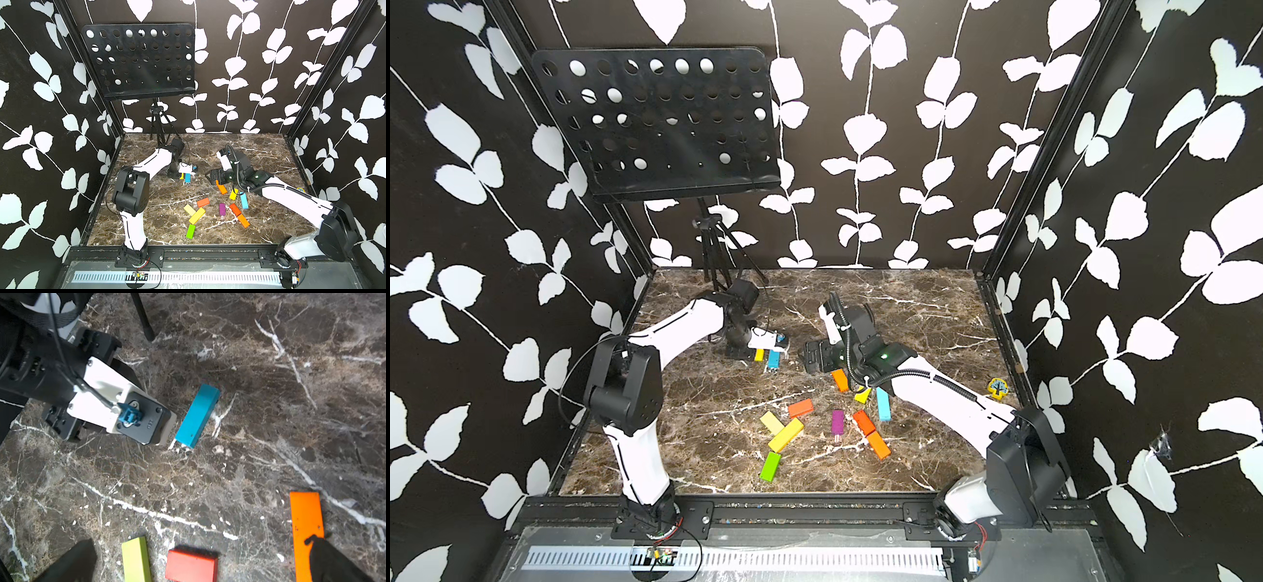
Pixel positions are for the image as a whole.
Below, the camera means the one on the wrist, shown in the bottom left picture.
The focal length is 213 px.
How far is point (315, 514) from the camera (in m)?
0.221
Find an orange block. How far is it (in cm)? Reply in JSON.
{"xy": [306, 530], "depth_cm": 21.9}
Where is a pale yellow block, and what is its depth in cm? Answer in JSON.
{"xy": [136, 565], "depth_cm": 27.2}
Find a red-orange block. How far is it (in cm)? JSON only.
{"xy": [191, 568], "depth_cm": 24.7}
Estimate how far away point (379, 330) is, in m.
0.268
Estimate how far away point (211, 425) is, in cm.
31.3
